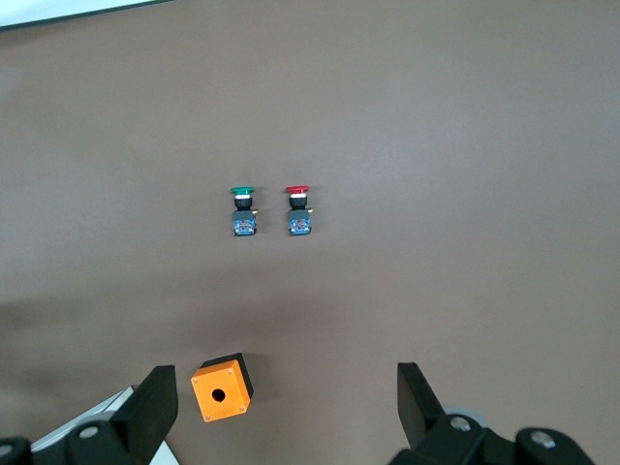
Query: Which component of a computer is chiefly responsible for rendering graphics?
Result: The graphics processing unit (GPU).
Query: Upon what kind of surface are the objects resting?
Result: A plain, smooth grey-beige surface.
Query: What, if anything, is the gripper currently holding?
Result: It does not appear to be holding anything.
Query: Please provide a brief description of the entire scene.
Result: Two small push-button components, one with a green cap and one with a red cap, lie side by side on a plain grey-beige surface. Nearer the camera is an orange and black block with a dark round hole in its orange face. The black fingers of a gripper are visible at the lower edge of the image.
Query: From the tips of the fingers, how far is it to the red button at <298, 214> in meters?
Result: 0.446m
